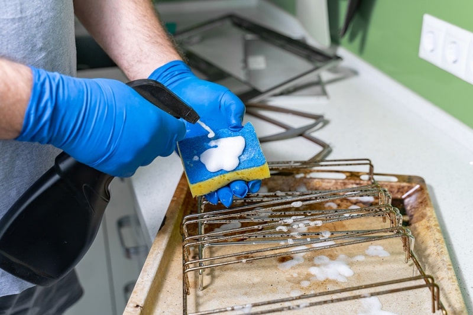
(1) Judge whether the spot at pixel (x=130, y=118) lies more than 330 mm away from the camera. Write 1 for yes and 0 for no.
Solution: 1
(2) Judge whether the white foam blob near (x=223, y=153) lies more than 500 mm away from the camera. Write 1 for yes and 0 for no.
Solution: 1
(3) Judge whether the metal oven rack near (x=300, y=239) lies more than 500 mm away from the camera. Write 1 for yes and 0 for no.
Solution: 1
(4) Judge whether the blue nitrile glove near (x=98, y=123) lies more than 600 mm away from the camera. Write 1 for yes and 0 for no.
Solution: 1
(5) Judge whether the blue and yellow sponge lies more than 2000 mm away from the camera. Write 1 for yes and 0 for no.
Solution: 0
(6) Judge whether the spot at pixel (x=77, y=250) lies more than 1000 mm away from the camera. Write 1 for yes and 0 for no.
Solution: 0
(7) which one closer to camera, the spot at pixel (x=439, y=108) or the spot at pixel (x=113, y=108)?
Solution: spot at pixel (x=113, y=108)
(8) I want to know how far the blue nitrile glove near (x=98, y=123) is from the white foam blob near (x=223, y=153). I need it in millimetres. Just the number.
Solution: 168
